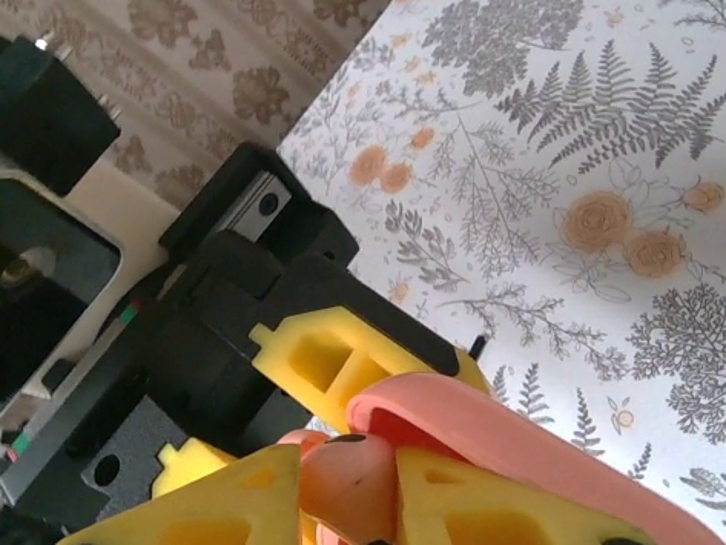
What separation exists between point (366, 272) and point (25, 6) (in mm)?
397

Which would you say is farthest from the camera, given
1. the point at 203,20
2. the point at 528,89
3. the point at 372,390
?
the point at 203,20

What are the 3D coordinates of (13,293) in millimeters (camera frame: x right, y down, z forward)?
(-53, 3, 89)

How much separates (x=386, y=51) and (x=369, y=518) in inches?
21.66

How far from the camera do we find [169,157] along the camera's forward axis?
2.144 feet

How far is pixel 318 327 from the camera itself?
0.384ft

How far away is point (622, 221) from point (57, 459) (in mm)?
318

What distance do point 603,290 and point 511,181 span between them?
0.354ft

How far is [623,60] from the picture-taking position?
1.294 ft

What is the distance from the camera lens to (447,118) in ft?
1.574

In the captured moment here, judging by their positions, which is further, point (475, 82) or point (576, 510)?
point (475, 82)

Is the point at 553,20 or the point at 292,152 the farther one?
the point at 292,152

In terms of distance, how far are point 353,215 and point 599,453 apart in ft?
0.889

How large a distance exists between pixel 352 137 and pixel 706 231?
12.55 inches

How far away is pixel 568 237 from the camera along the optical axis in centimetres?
36.6

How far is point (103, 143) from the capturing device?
4.00 inches

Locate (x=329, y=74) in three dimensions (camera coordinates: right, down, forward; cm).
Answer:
(-4.0, -23.4, 69.7)

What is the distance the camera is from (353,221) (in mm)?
497

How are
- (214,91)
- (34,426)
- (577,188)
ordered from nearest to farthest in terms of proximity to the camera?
(34,426) < (577,188) < (214,91)

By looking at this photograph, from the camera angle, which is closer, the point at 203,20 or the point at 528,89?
the point at 528,89

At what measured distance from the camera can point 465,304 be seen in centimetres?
39.2

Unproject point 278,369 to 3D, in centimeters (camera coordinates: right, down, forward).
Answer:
(-1.6, 1.8, 11.6)

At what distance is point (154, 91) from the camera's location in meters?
0.611
